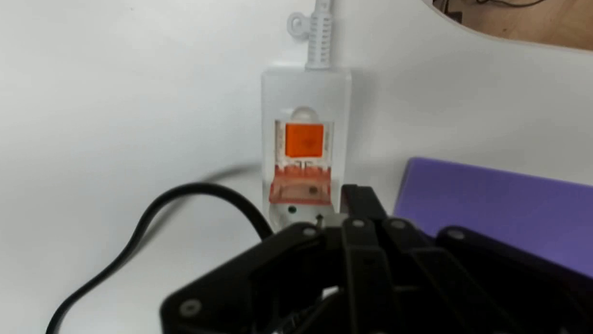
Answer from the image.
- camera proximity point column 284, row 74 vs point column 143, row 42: point column 284, row 74
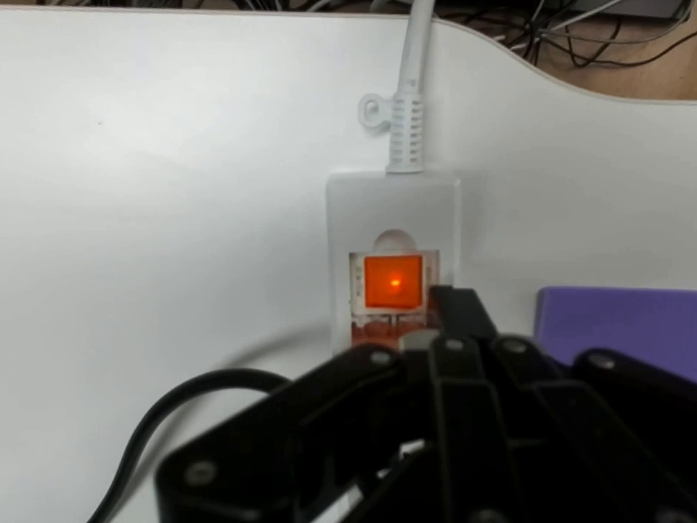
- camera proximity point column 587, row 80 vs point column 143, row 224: point column 143, row 224
